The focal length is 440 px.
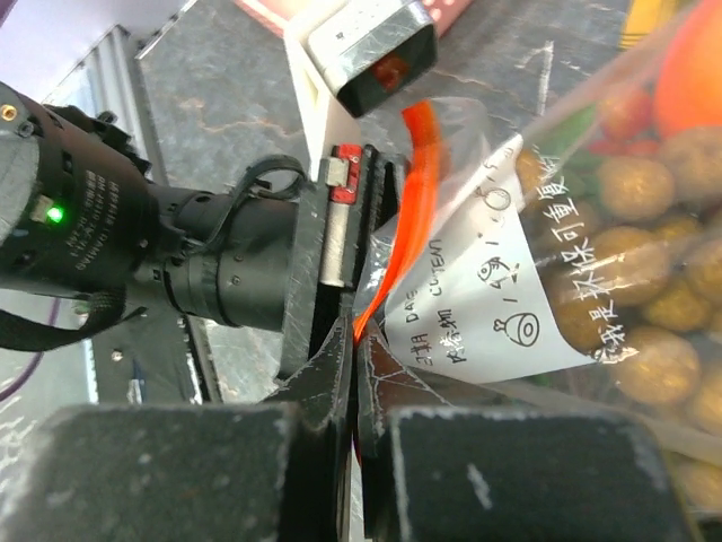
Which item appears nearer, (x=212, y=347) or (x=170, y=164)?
(x=212, y=347)

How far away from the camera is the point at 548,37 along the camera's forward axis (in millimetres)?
288

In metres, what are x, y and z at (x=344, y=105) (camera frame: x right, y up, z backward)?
(-0.006, 0.064, -0.169)

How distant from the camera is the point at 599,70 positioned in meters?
0.26

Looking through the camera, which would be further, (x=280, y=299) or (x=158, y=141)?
(x=158, y=141)

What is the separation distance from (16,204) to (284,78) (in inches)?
12.97

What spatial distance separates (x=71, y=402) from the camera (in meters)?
0.42

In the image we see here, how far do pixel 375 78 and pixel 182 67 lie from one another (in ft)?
1.32

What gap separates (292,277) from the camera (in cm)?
15.0

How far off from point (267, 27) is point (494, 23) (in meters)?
0.23

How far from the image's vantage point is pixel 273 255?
16.3cm

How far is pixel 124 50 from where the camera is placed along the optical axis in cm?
54.9

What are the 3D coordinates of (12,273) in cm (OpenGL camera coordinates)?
(-9.7, 0.0, -12.1)

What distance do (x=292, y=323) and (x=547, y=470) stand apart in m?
0.12

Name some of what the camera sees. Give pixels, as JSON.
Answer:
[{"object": "orange fruit", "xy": [694, 68]}, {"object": "white label", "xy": [496, 305]}]

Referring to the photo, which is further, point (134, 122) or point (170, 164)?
point (134, 122)

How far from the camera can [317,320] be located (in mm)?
150

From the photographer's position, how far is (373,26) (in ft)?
0.50
